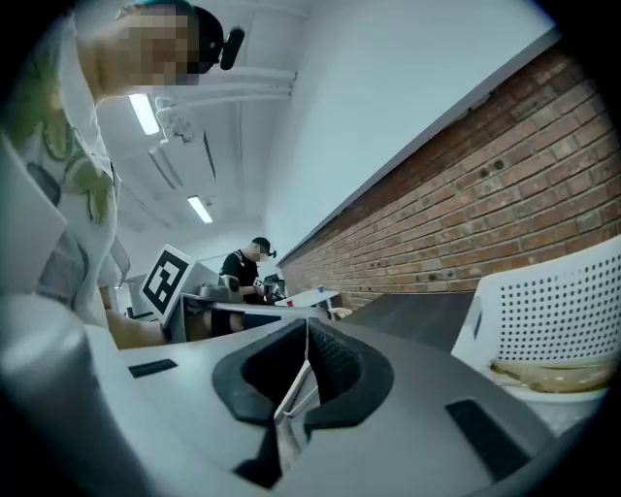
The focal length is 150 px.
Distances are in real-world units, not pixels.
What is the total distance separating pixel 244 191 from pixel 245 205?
2.111 feet

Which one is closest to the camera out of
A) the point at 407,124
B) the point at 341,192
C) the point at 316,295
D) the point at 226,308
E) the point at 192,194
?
the point at 226,308

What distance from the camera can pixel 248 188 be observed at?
3.130 m

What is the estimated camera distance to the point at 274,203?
2.611m

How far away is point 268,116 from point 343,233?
74.17 inches

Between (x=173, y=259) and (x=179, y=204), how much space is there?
395.5cm

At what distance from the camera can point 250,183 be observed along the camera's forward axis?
2.979 metres

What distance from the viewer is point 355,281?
1.199 meters

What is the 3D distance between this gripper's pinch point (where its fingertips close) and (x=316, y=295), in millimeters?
1608

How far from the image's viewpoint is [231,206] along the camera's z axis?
3.629 m

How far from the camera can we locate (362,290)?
1.137 meters

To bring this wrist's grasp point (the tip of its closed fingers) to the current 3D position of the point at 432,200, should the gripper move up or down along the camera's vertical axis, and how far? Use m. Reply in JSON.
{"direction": "up", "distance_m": 0.259}

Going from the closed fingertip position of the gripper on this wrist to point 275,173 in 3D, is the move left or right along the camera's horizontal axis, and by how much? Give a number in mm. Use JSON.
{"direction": "left", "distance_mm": 512}

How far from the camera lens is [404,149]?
49.1 centimetres

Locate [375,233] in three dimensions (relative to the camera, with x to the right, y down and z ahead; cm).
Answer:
(43.8, -8.1, 90.6)

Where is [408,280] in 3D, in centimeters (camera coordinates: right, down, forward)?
(57.5, 19.6, 73.7)

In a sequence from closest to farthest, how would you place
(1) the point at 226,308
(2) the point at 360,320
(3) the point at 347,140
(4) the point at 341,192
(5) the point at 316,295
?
(1) the point at 226,308 < (2) the point at 360,320 < (3) the point at 347,140 < (4) the point at 341,192 < (5) the point at 316,295

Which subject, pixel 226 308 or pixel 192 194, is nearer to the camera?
pixel 226 308

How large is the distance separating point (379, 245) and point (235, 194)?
11.162ft

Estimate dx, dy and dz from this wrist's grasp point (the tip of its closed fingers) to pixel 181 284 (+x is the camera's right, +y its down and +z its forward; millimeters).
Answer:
(-103, -19, -4)

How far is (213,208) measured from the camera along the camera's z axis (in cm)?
341.4

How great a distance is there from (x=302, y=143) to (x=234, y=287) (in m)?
1.441

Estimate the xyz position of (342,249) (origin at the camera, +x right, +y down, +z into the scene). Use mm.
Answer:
(306, 37, 1289)

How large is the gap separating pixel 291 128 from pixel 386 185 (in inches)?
48.38

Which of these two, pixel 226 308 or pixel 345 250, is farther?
pixel 345 250

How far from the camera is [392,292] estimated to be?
855 millimetres

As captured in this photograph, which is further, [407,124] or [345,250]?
[345,250]
